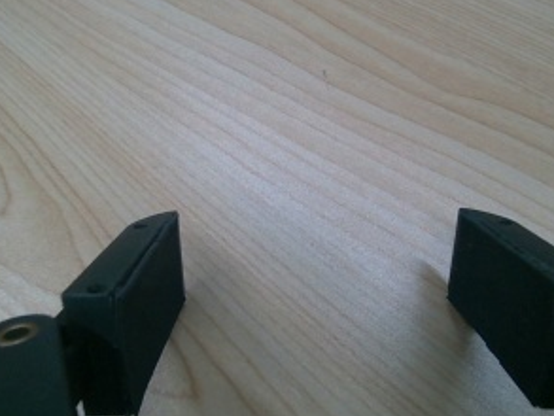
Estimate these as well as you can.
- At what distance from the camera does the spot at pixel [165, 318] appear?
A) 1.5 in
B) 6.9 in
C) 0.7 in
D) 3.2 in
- D
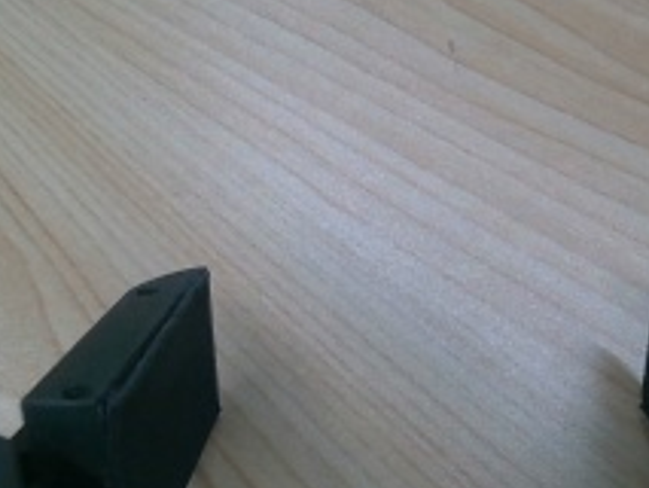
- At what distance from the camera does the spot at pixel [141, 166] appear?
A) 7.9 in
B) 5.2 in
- B
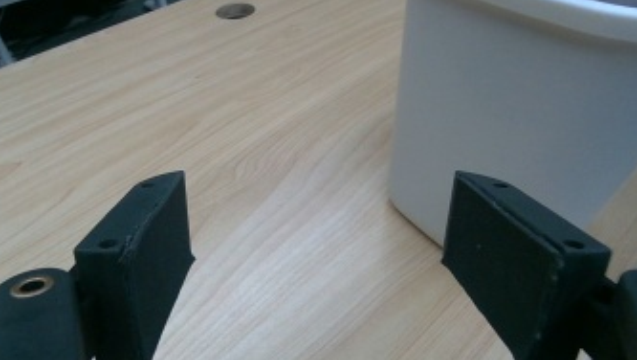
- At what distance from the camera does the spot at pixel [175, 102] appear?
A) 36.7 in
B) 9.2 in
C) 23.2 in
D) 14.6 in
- D
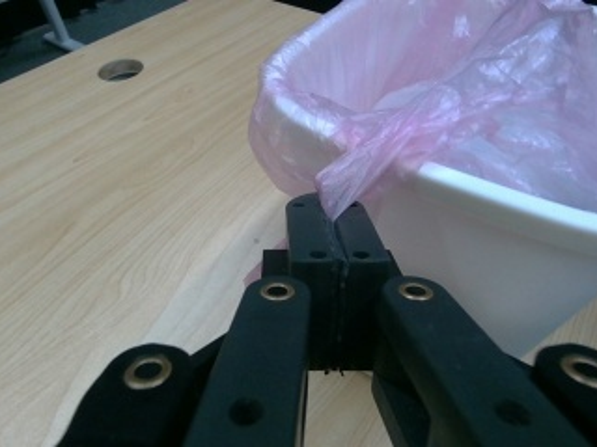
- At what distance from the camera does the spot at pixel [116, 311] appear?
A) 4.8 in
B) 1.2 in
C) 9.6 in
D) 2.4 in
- C
